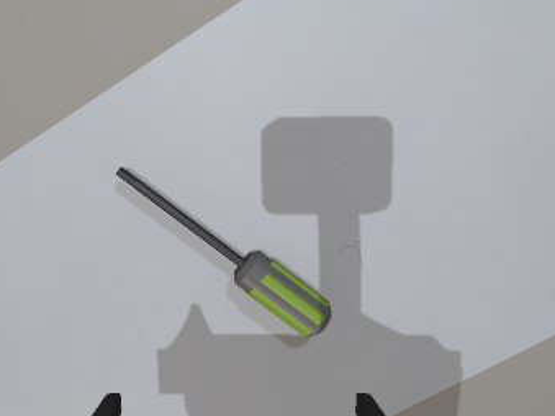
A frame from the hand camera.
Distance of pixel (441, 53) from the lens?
Pixel (441, 53) sits about 244 millimetres away.

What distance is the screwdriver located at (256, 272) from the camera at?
Roughly 242 millimetres.

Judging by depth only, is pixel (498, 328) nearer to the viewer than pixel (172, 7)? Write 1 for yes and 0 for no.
0

